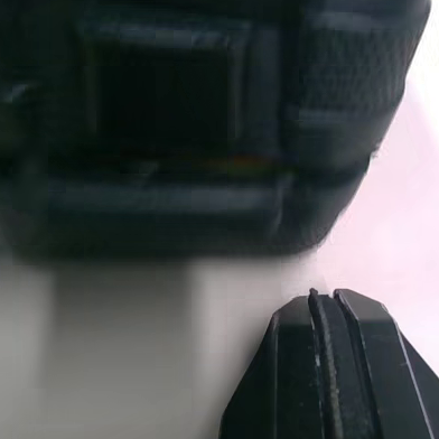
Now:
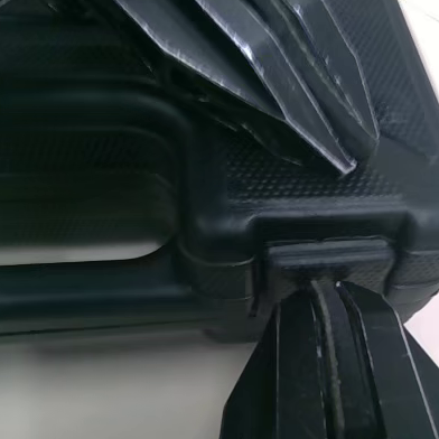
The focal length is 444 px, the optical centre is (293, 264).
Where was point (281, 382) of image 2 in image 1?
on the gripper
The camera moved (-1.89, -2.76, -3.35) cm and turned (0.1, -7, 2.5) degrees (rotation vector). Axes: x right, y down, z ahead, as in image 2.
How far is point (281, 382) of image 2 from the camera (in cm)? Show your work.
Match in image 1: it moves with the camera, so can't triangulate
Depth ≈ 6.2 cm
